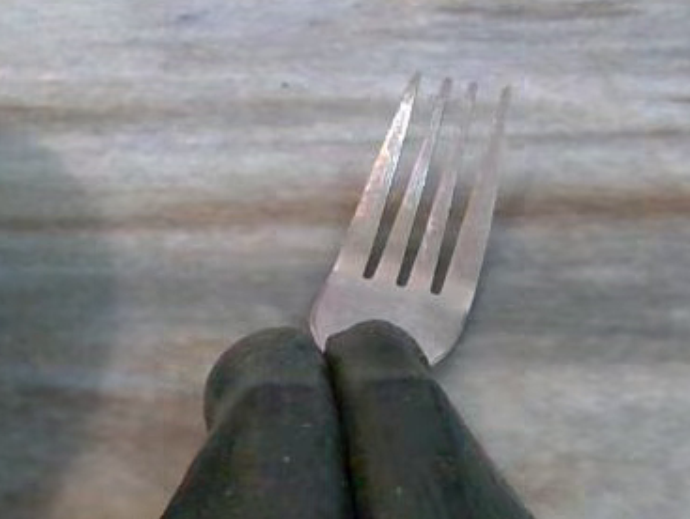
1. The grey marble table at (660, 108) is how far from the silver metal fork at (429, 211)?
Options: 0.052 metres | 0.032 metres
0.052 metres
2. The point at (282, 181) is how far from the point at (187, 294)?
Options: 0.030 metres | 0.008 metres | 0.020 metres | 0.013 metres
0.030 metres
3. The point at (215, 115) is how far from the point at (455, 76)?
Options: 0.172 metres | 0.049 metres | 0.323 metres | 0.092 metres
0.049 metres
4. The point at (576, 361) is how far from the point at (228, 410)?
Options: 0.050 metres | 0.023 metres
0.050 metres
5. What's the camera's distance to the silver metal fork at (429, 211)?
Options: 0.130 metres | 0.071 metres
0.130 metres
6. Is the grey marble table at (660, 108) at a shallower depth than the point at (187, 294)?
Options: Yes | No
No
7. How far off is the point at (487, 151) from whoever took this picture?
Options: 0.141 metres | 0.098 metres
0.141 metres
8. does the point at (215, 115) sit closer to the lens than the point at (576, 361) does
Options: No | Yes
No
